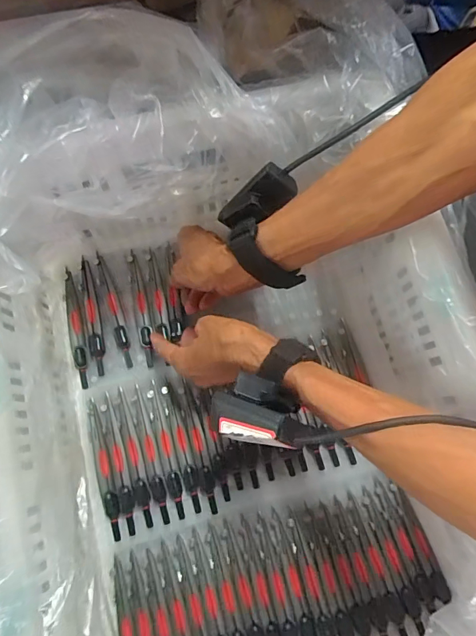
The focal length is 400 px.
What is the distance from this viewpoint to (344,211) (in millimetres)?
265

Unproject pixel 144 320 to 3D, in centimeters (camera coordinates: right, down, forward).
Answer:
(-9.9, 0.3, 42.7)

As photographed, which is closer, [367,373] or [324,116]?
[324,116]

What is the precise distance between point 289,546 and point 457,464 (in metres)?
0.233

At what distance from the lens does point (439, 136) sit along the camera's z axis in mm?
218

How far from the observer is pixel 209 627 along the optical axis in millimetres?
352

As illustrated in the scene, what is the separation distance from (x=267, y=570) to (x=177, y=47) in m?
0.436

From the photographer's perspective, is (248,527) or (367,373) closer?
(248,527)

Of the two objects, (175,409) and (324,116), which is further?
(175,409)

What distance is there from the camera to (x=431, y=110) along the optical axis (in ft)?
0.710

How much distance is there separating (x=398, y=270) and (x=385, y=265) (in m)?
0.018

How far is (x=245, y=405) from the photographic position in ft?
0.909

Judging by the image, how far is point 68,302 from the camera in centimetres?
42.9

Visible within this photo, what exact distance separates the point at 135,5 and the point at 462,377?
1.045ft

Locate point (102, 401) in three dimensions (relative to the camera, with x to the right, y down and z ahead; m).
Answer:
(-0.135, 0.083, 0.402)

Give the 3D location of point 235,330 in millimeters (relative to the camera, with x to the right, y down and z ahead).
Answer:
(-2, 10, 315)

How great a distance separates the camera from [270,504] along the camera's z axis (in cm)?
39.0

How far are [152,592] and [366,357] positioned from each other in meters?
0.299

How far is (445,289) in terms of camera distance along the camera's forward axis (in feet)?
0.898

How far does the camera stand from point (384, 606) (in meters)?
0.361

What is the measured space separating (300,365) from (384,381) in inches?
6.19
